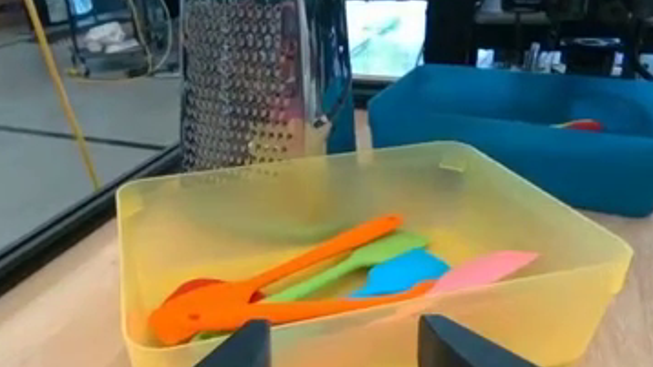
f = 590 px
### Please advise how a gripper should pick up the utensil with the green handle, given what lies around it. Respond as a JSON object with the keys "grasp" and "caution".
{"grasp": "Close the jaws gently across an exposed part of the green handle and lift straight up.", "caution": "Other utensils overlap it, so move slowly to avoid dragging them along."}

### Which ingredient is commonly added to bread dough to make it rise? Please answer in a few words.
Yeast.

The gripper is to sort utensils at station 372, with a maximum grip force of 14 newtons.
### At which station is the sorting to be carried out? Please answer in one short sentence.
The sorting is to be carried out at station 372.

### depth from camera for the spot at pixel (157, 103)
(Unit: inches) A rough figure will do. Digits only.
142

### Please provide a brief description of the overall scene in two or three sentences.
A translucent yellow container holding several brightly coloured utensils rests on a light wooden surface. A shiny perforated metal object and a blue bin stand behind it. A grey floor and a lit screen are visible in the background.

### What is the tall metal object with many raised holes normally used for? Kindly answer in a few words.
Grating or shredding food.

